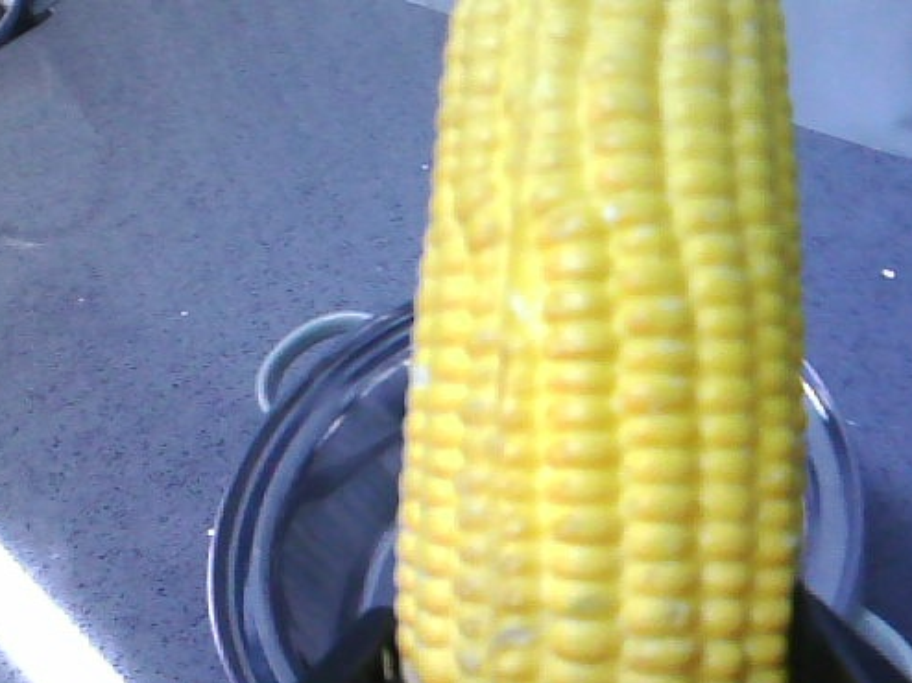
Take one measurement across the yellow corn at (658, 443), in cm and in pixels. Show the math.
True span ~ 4.6 cm
Endpoints: (405, 443), (804, 443)
Apparent span = 804 - 405 = 399 px
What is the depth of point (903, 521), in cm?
45.4
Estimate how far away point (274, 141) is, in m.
0.752
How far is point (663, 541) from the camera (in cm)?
9.3
